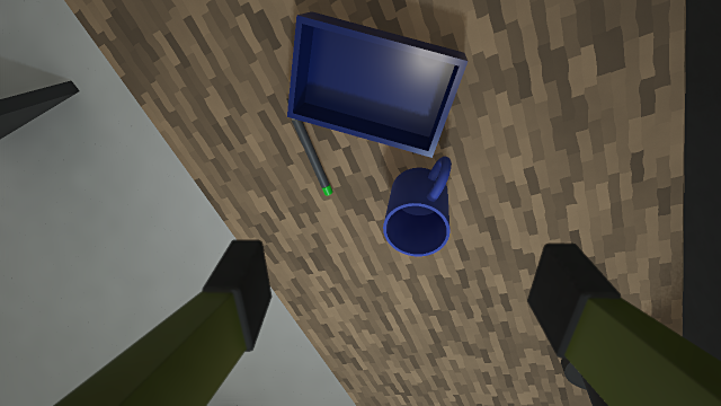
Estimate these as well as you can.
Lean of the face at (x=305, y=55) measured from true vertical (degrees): 1°
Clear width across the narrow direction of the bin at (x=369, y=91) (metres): 0.08m
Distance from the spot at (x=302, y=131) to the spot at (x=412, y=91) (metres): 0.13m
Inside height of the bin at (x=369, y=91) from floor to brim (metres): 0.04m
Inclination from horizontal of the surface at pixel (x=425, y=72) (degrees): 0°
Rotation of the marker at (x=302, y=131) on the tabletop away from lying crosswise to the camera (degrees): 70°
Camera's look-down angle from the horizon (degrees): 56°
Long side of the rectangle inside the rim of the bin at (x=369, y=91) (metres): 0.14m
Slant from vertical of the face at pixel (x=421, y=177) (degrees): 0°
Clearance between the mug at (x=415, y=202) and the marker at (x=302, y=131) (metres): 0.07m
